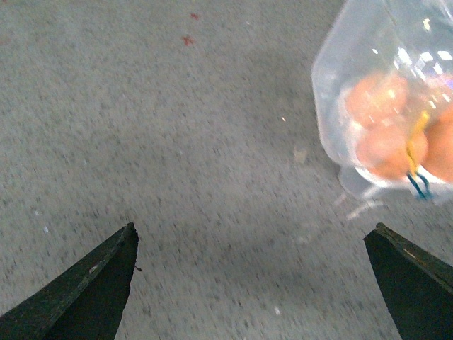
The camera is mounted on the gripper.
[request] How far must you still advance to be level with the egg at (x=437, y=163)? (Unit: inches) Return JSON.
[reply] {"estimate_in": 4}
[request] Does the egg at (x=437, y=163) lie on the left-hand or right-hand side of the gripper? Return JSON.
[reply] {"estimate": "right"}
